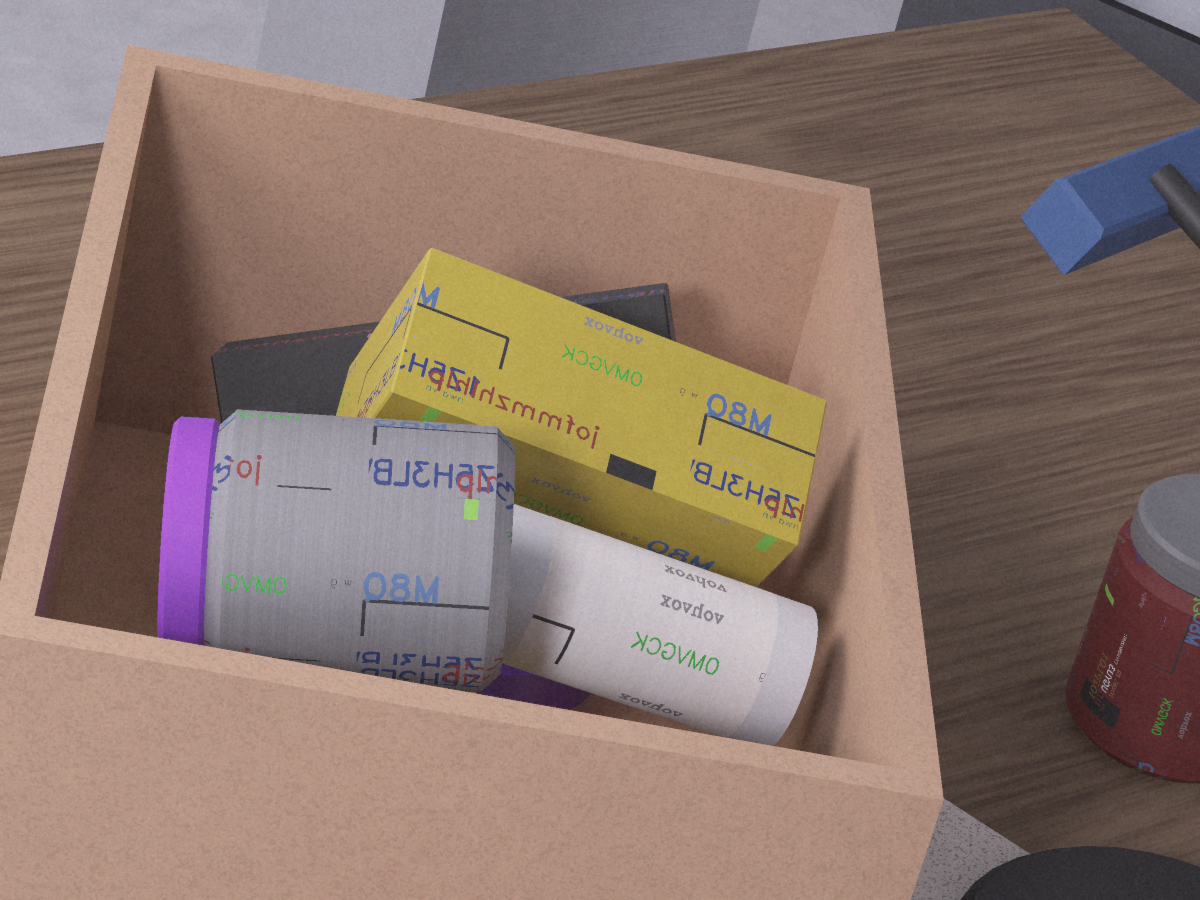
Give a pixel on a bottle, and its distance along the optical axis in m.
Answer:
(654, 631), 1.304 m

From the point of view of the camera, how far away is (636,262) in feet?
5.047

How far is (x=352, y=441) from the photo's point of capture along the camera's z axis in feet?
4.010

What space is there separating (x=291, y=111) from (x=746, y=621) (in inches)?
12.51

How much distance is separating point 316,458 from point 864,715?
209mm

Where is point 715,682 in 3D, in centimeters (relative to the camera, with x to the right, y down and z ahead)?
(4.0, 8.0, 131.1)

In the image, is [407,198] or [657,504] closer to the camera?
[657,504]

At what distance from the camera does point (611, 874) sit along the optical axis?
121.3cm

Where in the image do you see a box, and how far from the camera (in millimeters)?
[599,416], 1341 millimeters

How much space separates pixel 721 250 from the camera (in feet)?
5.037

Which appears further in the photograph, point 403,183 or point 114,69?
point 114,69

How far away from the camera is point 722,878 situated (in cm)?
121.3

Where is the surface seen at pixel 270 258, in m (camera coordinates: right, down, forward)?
(-0.132, -0.077, 1.538)

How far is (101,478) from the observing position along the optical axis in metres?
1.545

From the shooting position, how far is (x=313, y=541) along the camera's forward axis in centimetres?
120.3

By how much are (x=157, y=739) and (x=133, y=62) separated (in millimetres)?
391

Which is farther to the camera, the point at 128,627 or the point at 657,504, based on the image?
the point at 128,627

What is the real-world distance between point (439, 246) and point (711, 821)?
40.0 cm

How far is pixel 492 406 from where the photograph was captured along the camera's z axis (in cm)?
132.7
